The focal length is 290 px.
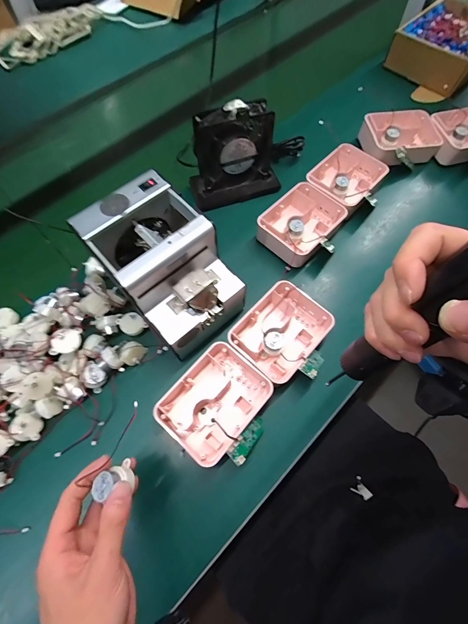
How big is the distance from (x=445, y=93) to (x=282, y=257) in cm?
55.1

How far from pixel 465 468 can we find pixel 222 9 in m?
1.356

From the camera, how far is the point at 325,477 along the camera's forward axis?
454mm

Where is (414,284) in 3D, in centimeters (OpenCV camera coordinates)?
(10.3, -1.6, 16.6)

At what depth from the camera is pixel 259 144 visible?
0.481 m

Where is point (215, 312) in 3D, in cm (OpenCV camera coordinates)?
(-2.4, 0.1, 37.4)

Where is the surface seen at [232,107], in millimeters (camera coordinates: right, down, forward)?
(-2, -292, 415)

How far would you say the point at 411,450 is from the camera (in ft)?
1.499

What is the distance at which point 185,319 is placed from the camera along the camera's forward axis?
1.183 feet

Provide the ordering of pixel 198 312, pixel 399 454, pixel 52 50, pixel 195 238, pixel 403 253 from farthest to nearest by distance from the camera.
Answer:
1. pixel 52 50
2. pixel 399 454
3. pixel 198 312
4. pixel 195 238
5. pixel 403 253

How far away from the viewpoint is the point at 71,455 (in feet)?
1.217

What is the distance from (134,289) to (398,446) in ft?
1.532

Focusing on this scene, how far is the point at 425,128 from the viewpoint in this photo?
1.841 ft

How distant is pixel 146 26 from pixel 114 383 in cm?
97.0

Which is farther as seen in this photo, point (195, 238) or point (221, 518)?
point (221, 518)

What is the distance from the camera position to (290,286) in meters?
0.422

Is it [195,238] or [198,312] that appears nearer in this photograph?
[195,238]

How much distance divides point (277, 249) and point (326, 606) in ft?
1.534

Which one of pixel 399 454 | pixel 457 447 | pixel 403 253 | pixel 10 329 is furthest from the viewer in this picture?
pixel 457 447

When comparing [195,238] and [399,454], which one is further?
[399,454]

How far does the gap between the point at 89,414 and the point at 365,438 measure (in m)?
0.426

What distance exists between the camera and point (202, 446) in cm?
36.8

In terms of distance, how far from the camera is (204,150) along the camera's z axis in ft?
1.518
